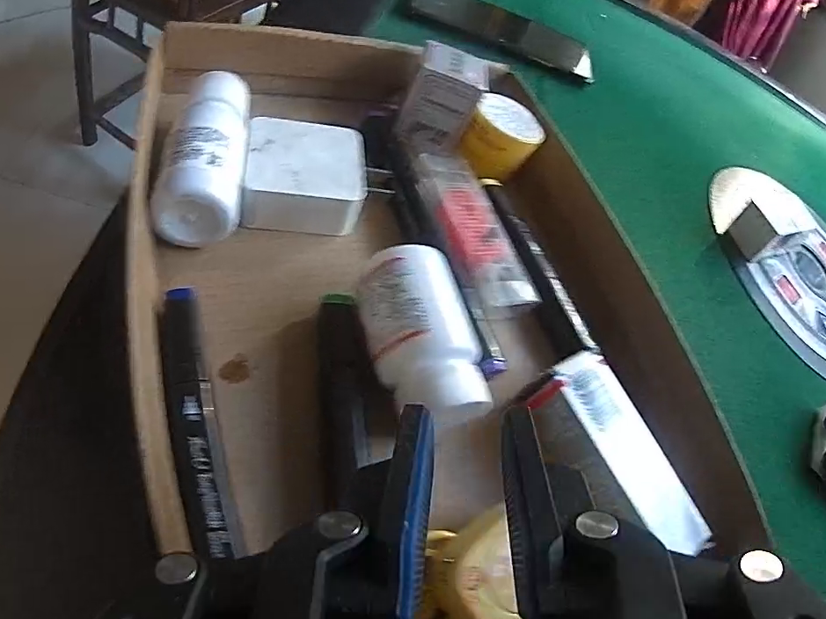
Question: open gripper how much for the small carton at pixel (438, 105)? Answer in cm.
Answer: 3.4

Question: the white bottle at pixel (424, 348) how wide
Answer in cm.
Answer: 3.5

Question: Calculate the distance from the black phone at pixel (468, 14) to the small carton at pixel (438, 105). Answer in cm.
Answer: 20.1

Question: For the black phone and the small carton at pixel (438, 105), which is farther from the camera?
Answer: black phone

